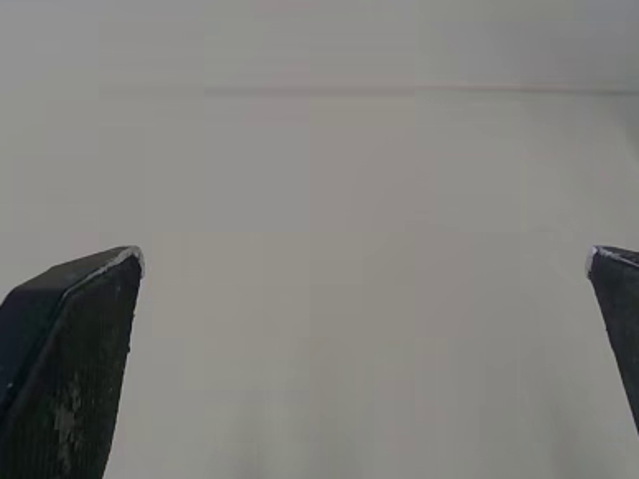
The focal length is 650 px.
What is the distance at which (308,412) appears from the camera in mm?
178

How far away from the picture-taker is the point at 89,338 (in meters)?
0.079

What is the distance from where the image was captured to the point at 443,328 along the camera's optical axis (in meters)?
0.196

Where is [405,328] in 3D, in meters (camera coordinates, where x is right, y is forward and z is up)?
(0.026, 0.197, -0.026)

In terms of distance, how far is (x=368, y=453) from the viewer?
0.170m

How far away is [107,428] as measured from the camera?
0.283ft

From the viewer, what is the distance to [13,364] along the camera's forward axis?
0.064 m

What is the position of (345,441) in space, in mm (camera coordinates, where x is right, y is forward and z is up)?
(6, 172, -52)

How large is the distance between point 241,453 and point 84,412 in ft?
0.321

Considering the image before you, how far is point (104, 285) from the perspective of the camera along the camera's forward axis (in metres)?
0.084

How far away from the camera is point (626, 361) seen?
0.302 ft

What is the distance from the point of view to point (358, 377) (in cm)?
18.5

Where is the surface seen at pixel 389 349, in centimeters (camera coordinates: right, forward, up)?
(2.0, 19.2, -3.2)

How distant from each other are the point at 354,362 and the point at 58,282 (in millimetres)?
122
